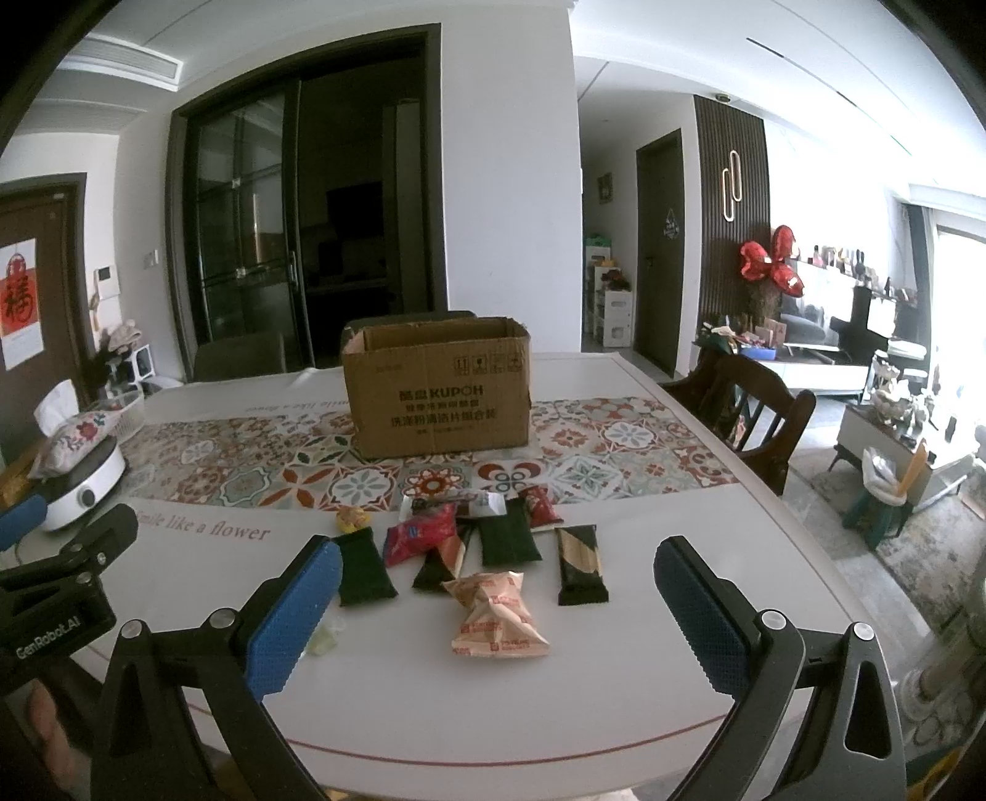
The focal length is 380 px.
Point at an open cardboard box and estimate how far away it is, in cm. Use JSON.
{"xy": [438, 395], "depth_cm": 46.1}
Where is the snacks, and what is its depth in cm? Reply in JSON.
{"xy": [487, 555], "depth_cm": 32.4}
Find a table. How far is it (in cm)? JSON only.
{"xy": [617, 678], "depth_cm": 21.3}
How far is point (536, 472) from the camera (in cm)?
46.0
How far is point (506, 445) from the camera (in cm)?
51.0
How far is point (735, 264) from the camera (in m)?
2.219
